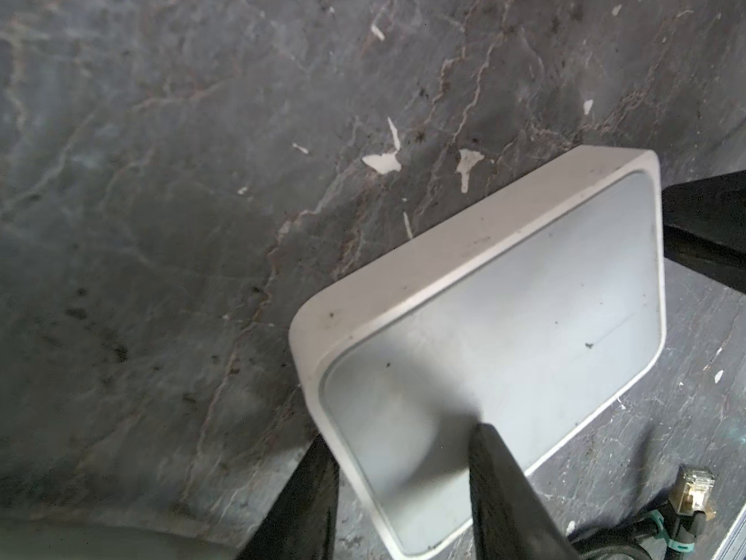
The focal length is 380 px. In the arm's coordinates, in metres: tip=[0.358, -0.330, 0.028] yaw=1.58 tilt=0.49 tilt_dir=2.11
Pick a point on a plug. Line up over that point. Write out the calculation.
Plug: pixel (696, 491)
Going straight down, the gripper lands at: (402, 454)
Error right in the picture ≈ 0.148 m
Error up in the picture ≈ -0.074 m
Picture right, in the arm's axes = (cos(yaw), sin(yaw)) = (cos(1.58), sin(1.58)) = (-0.009, 1.000)
Picture up, in the arm's axes = (-sin(yaw), cos(yaw)) = (-1.000, -0.009)
Move = error right × picture right + error up × picture up = 0.148 × (-0.009, 1.000) + (-0.074) × (-1.000, -0.009) = (0.073, 0.149) m
Goal = tip + move = (0.358, -0.330) + (0.073, 0.149) = (0.431, -0.181) m
Length of the move = √(0.073² + 0.149²) = 0.166 m
Lined up already (within 0.02 m)? 0.166 ≥ 0.02, so no
